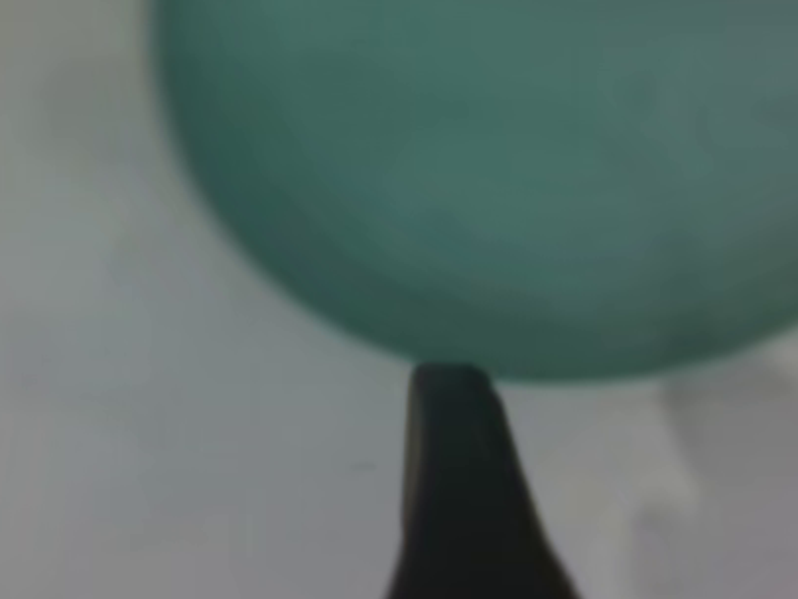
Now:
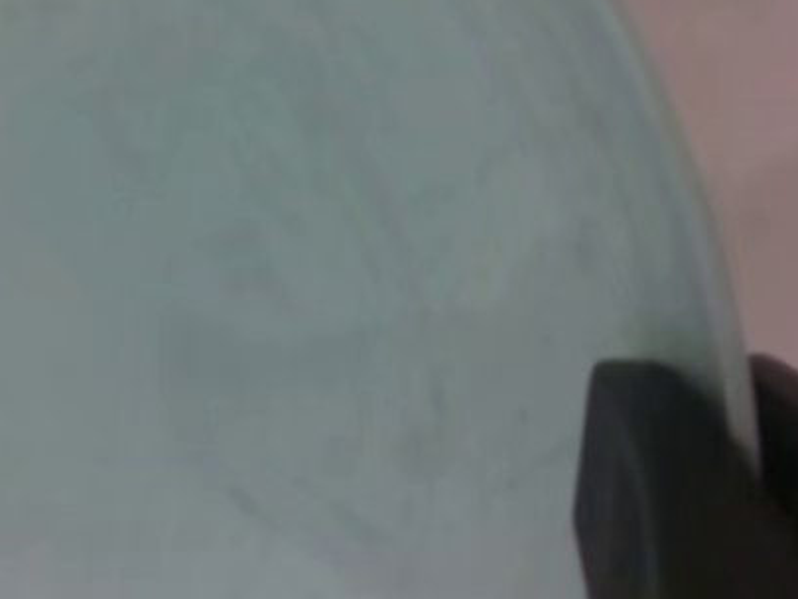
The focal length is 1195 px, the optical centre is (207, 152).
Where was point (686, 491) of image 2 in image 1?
on the gripper
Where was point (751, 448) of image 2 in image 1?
on the gripper
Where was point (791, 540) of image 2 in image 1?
on the gripper
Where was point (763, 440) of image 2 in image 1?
on the gripper
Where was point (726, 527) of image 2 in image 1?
on the gripper
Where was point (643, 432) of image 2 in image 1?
on the gripper
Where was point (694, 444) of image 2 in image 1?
on the gripper
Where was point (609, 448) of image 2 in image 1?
on the gripper
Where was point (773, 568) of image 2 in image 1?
on the gripper
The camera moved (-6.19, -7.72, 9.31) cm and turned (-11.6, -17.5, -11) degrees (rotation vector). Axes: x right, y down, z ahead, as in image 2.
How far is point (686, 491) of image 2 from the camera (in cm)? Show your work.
In image 1: it moves with the camera, so can't triangulate
Depth by eye ≈ 9.9 cm
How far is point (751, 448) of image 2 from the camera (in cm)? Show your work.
In image 1: it moves with the camera, so can't triangulate
Depth by eye ≈ 10.7 cm
